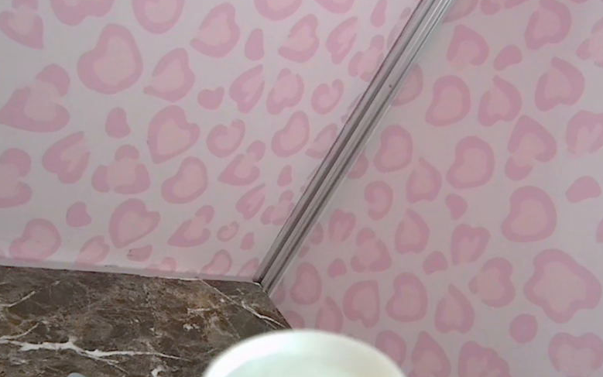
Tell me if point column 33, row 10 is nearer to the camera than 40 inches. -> Yes
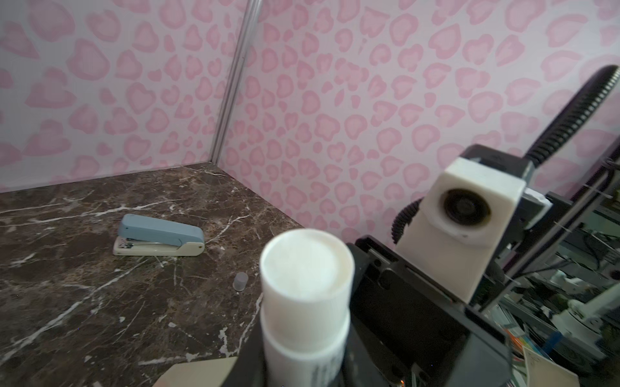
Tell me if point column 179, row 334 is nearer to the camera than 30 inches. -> Yes
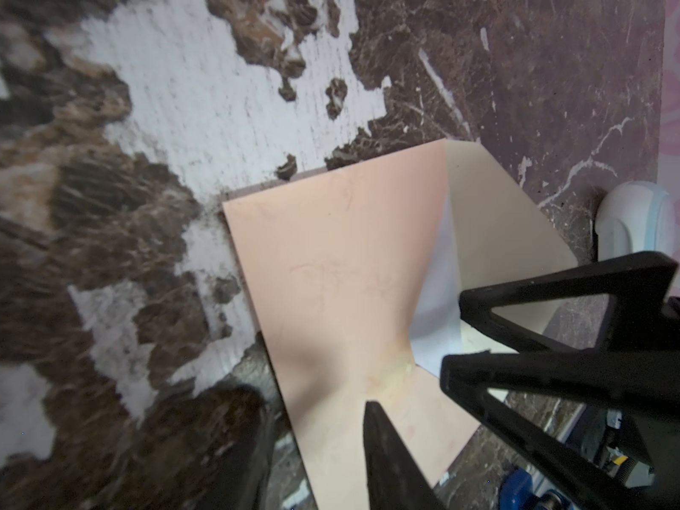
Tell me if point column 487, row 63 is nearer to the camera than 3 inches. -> No
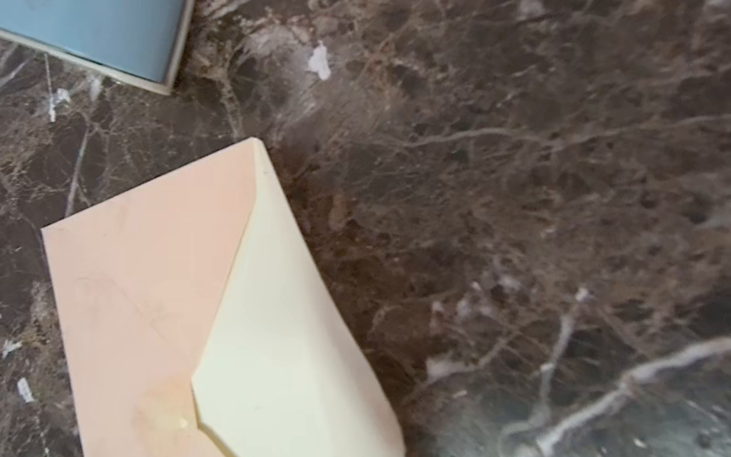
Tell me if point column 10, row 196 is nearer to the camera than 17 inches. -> Yes
